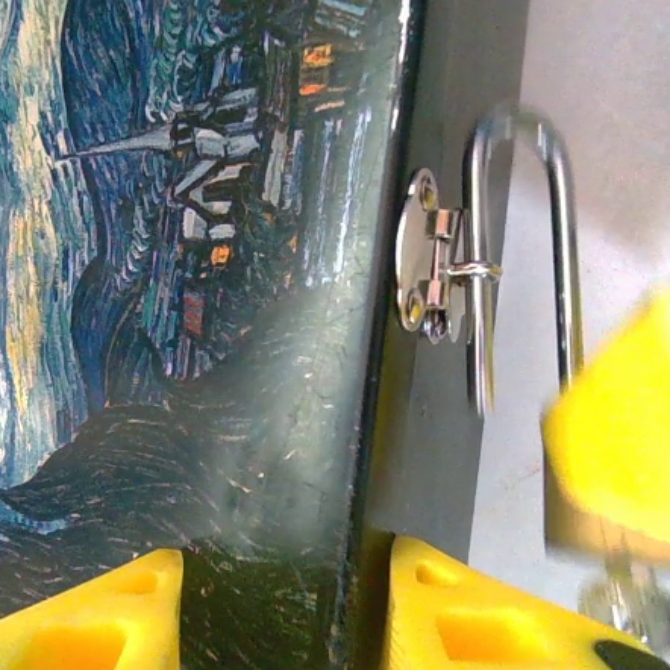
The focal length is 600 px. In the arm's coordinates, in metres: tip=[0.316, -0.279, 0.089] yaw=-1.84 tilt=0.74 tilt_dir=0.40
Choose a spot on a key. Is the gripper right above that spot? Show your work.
Key: at (635, 599)
Where the gripper would land: (285, 584)
Error right in the image ≈ 0.048 m
Error up in the image ≈ -0.013 m
Image right, in the arm's axes = (cos(yaw), sin(yaw)) = (cos(-1.84), sin(-1.84)) = (-0.266, -0.964)
Image up, in the arm's axes = (-sin(yaw), cos(yaw)) = (0.964, -0.266)
Move = error right × image right + error up × image up = 0.048 × (-0.266, -0.964) + (-0.013) × (0.964, -0.266) = (-0.025, -0.043) m
Goal = tip + move = (0.316, -0.279) + (-0.025, -0.043) = (0.291, -0.322) m
Length of the move = √((-0.025)² + (-0.043)²) = 0.050 m
Lined up (within 0.02 m)? 0.050 ≥ 0.02, so no
